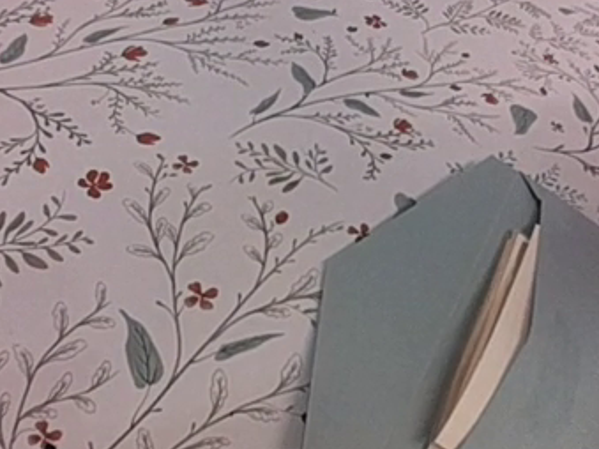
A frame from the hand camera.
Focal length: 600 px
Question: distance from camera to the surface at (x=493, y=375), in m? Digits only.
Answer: 0.226

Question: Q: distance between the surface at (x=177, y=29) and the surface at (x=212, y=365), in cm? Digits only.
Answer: 22.7

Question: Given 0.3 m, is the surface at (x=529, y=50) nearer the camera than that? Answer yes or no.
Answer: no

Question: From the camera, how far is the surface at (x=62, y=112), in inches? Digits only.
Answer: 11.9

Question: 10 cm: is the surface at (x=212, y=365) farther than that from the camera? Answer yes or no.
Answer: yes

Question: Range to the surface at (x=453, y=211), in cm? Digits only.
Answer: 29.4

